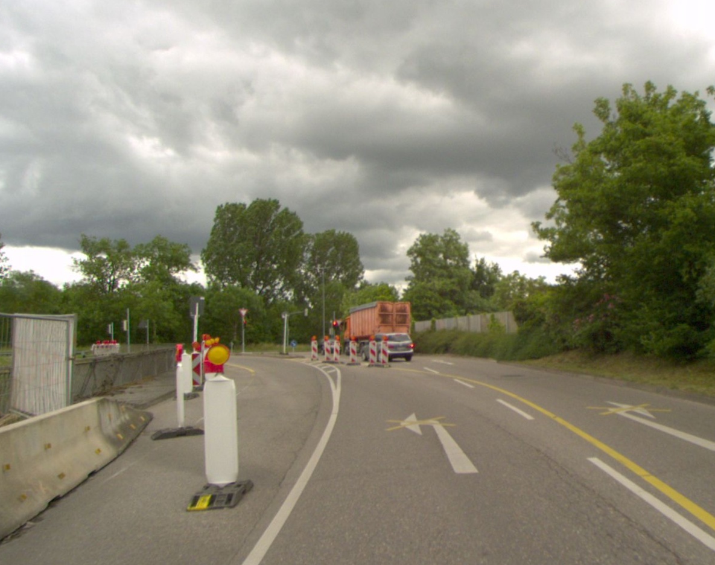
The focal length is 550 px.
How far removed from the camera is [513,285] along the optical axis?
1177 inches

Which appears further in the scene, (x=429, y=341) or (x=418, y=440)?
(x=429, y=341)

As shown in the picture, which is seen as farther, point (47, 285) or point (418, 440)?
point (47, 285)

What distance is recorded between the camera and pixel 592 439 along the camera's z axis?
298 inches

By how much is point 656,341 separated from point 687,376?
1544 mm

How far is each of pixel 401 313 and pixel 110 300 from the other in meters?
53.3

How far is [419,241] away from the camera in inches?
2649

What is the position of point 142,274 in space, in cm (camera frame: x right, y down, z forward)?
(-2839, -56, 8351)

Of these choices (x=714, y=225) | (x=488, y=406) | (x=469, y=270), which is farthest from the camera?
(x=469, y=270)

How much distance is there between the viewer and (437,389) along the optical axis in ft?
51.9

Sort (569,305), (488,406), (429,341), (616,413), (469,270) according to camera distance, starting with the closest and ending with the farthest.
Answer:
(616,413)
(488,406)
(569,305)
(429,341)
(469,270)

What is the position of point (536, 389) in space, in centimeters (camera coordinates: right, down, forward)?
(510, 301, 1470)

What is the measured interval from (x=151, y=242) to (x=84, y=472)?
85351 mm

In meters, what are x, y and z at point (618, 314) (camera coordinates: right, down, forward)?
(8.77, 1.02, 17.03)

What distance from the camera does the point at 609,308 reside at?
19456 millimetres

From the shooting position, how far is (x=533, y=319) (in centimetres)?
2470

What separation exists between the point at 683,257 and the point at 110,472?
43.4ft

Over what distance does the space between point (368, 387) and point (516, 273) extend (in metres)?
15.6

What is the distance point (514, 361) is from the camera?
24.3 meters

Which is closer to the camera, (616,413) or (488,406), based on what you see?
(616,413)

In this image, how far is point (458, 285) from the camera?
63716 millimetres

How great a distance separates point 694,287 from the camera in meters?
13.8

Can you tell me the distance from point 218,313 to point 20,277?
70.5 ft
